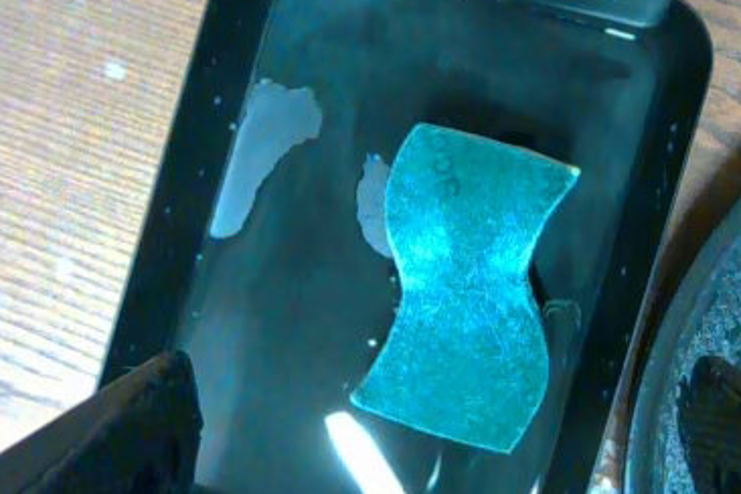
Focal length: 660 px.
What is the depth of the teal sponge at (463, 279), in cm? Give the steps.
Physical size ≈ 11.5 cm
Endpoints: (440, 438), (485, 138)
Apparent size = √((485 - 440)² + (438 - 138)²) = 303 px
Distance = focal length · physical size / apparent size = 660 · 11.5 / 303 = 25.0 cm
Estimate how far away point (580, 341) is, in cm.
27.3
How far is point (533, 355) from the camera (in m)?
0.246
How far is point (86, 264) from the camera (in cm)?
29.1
